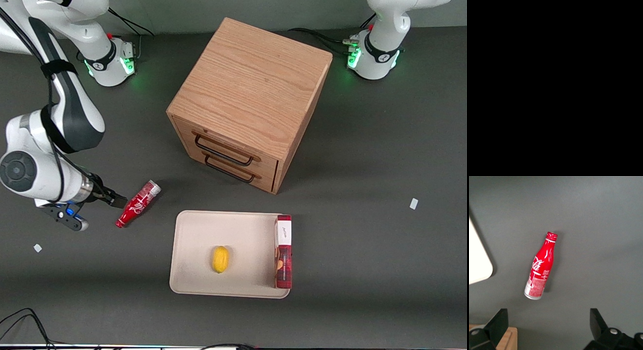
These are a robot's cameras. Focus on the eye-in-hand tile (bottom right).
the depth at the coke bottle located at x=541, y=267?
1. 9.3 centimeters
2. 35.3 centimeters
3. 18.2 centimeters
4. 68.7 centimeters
2
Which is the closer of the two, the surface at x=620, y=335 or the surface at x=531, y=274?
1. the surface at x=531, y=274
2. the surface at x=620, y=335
2
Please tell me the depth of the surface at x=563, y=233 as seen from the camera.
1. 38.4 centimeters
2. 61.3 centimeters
1
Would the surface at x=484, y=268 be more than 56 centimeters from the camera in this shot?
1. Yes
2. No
2
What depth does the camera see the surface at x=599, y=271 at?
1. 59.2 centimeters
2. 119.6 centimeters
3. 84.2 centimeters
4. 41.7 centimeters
4
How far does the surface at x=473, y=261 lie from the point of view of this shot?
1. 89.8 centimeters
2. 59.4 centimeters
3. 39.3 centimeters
3
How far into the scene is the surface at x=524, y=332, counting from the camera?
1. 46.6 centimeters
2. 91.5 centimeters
1
